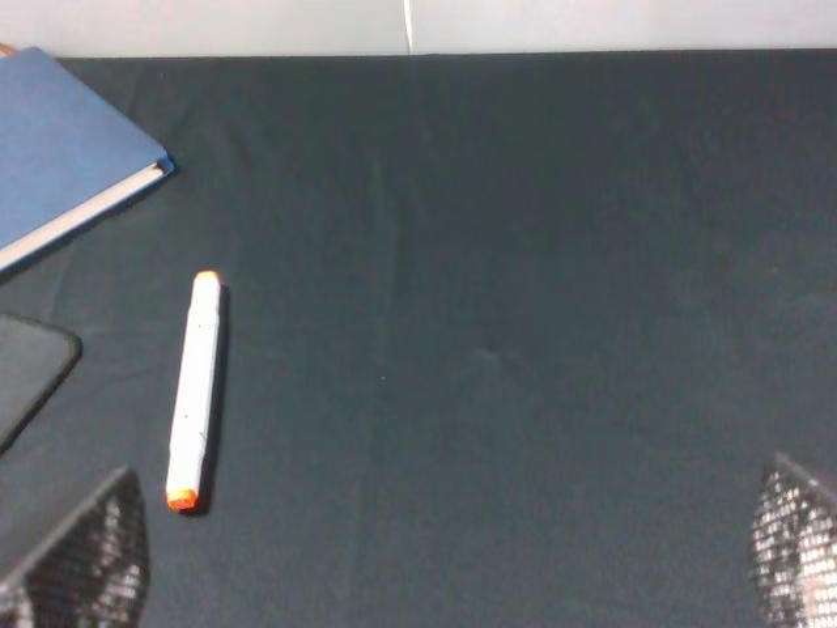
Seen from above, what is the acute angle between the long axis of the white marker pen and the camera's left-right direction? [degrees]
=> 86
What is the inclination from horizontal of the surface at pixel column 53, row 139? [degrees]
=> 2
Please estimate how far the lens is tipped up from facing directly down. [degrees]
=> 41
